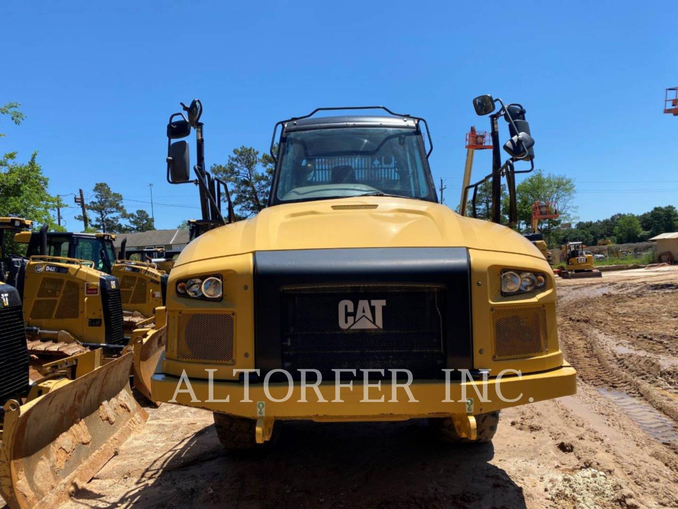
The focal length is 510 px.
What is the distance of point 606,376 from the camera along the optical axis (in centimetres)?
705

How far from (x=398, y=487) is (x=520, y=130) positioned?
107 inches

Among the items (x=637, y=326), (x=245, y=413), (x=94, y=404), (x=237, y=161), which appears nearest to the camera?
(x=245, y=413)

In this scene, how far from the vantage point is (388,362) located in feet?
9.32

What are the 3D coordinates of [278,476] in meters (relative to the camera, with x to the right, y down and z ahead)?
(-0.43, 1.59, 3.69)

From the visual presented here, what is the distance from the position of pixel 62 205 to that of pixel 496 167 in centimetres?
2191

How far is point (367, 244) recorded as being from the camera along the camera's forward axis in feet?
9.48

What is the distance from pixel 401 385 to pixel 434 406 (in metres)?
0.20

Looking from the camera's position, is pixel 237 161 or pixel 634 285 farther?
pixel 237 161

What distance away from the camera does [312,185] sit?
4391 mm

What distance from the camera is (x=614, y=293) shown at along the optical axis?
1831 centimetres

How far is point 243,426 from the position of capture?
146 inches

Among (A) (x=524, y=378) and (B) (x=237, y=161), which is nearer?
(A) (x=524, y=378)

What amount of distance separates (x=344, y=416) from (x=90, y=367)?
3.85 meters

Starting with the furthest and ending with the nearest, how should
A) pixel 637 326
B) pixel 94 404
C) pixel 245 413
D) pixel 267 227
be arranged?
pixel 637 326 → pixel 94 404 → pixel 267 227 → pixel 245 413

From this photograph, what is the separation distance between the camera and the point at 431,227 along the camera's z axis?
3133 mm

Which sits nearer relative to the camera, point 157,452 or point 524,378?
point 524,378

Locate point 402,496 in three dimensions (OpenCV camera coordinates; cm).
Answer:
(41, 155, 331)

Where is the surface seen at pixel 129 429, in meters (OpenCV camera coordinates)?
(-2.07, 1.73, 5.09)

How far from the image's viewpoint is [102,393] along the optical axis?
486 cm

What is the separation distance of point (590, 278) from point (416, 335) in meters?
30.6

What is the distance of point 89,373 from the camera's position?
4.48 m

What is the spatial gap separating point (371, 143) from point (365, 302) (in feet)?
6.99
